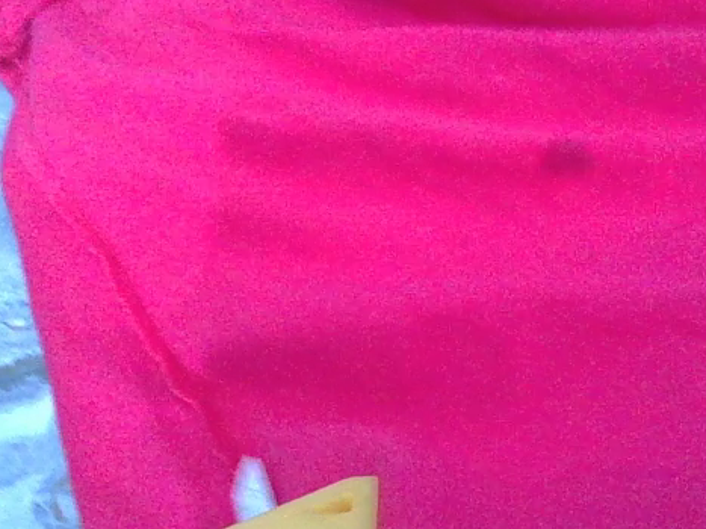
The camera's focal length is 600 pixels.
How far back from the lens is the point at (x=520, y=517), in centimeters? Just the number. 18.0
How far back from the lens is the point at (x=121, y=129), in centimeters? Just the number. 26.5
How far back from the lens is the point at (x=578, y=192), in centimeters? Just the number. 22.8
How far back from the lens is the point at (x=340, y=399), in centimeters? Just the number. 20.5
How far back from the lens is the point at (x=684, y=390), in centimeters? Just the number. 19.1
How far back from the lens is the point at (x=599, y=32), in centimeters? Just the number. 25.4
